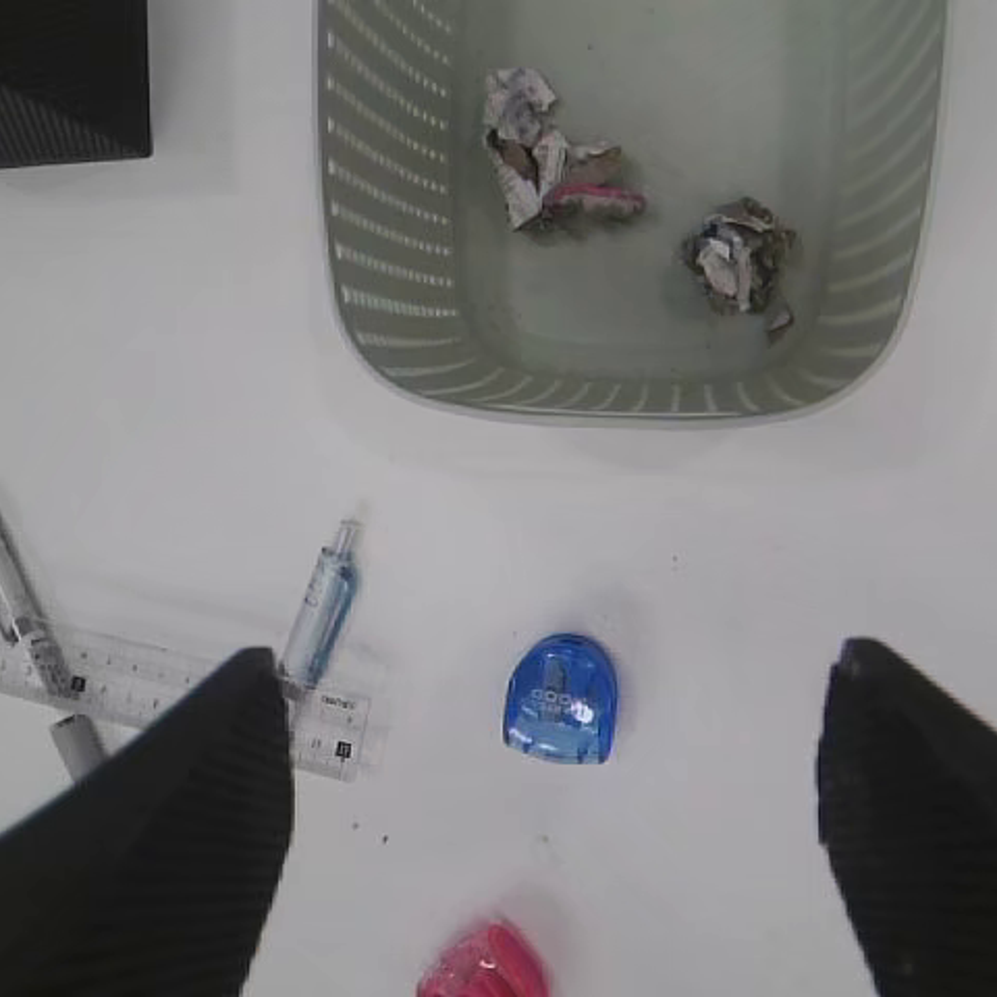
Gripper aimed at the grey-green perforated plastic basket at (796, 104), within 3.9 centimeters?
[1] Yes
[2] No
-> [2]
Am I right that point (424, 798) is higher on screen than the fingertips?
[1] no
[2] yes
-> [1]
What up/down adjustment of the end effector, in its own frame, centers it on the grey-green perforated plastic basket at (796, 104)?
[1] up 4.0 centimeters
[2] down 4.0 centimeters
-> [1]
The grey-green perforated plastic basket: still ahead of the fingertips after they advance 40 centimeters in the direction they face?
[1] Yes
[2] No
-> [2]
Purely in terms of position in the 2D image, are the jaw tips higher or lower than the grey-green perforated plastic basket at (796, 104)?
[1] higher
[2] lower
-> [2]
